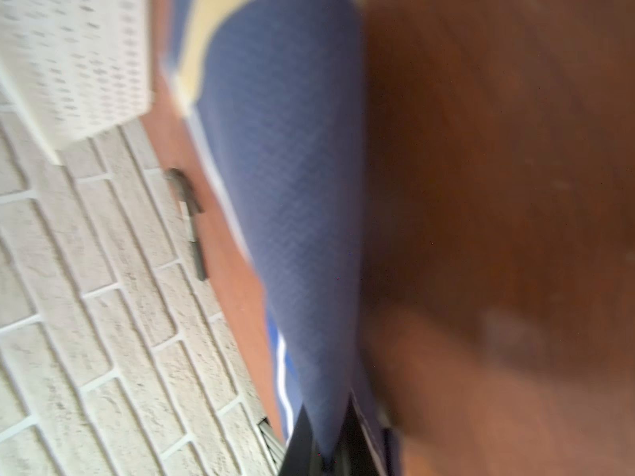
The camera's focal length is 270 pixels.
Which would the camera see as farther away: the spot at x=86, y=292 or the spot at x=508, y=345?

spot at x=86, y=292

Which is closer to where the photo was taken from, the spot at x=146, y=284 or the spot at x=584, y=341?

spot at x=584, y=341

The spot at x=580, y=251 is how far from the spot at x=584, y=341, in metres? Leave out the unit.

0.025

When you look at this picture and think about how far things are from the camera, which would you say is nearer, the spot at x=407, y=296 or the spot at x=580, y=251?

spot at x=580, y=251

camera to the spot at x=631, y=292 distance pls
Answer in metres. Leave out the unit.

0.058

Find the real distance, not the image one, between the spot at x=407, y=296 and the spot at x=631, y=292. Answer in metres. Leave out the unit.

0.068

